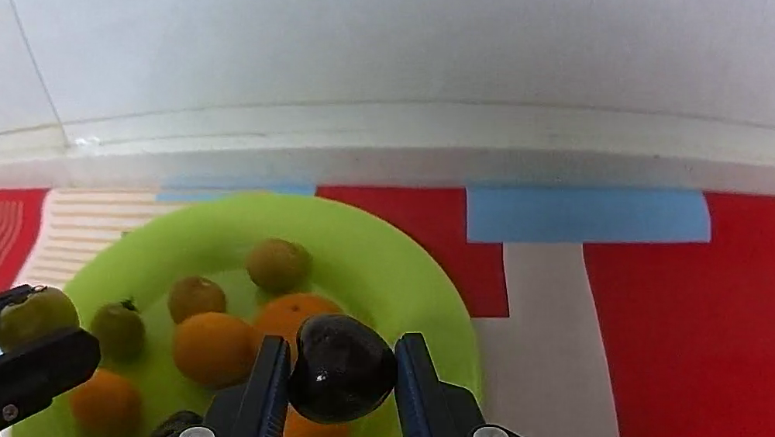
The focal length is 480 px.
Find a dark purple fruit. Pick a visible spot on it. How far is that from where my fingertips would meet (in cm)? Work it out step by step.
Where the fingertips would meet: at (346, 351), depth ≈ 12.9 cm
Dark purple fruit: at (341, 369), depth ≈ 11.0 cm
Ahead = object depth - fingertip depth = 11.0 - 12.9 = -1.9 cm
Right of the fingertips ≈ -0.1 cm
Down from the fingertips ≈ -0.1 cm
Total distance = √(ahead² + right² + down²) = √((-1.9)² + (-0.1)² + (-0.1)²) = 1.9 cm
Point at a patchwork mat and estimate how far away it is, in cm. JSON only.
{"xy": [723, 331], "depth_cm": 18.5}
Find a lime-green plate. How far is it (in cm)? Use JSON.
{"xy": [413, 307], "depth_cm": 20.8}
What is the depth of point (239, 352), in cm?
19.0
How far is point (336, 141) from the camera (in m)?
0.27
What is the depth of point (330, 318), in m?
0.12
